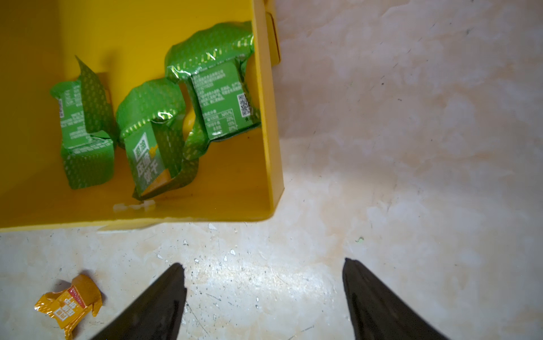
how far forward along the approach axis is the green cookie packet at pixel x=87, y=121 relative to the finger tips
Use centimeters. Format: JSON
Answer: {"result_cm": 7.1}
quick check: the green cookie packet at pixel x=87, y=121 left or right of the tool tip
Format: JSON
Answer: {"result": "left"}
